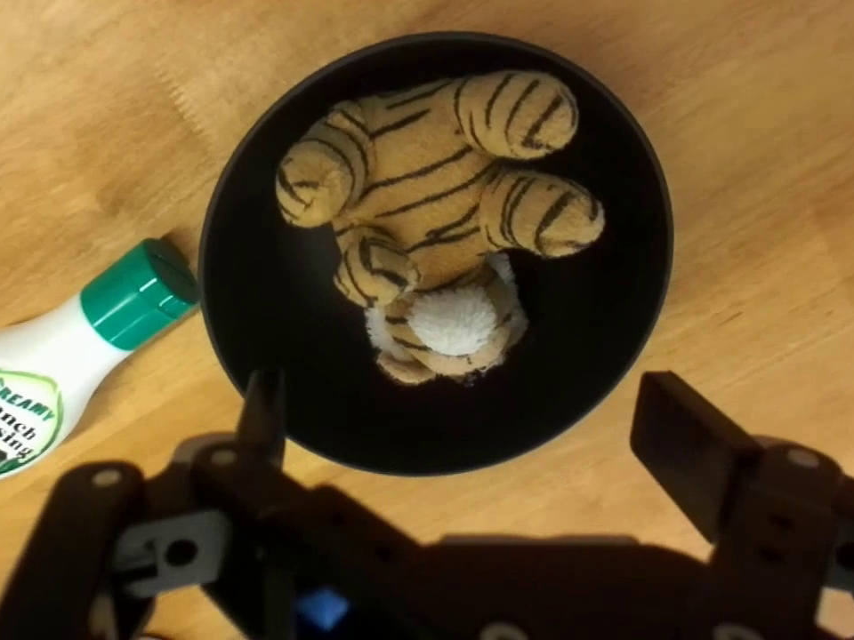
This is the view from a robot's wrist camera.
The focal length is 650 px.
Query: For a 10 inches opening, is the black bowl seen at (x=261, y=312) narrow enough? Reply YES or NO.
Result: YES
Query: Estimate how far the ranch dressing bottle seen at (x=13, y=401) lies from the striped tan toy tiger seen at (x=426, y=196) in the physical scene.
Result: 8 inches
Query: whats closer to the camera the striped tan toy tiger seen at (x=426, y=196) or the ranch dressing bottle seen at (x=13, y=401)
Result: the striped tan toy tiger
